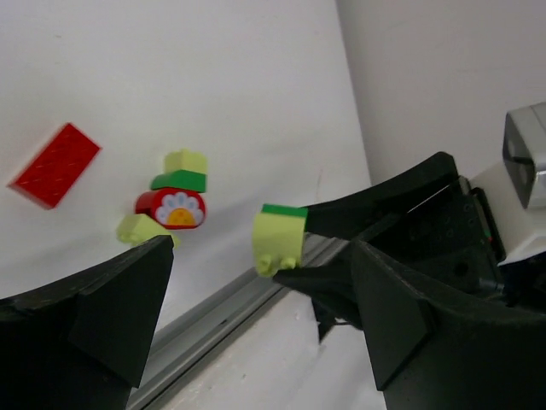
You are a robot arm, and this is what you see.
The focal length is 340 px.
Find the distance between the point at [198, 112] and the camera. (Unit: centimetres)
39.2 centimetres
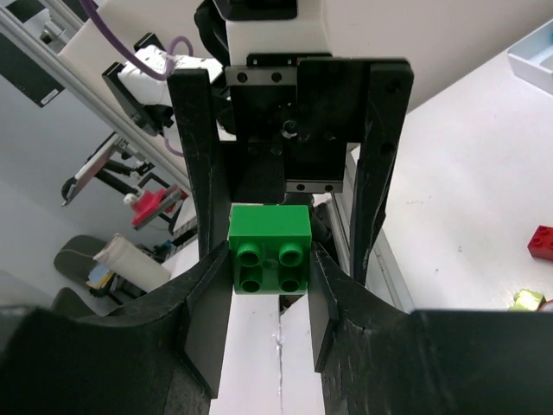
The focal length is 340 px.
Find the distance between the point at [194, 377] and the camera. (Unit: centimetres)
8.4 centimetres
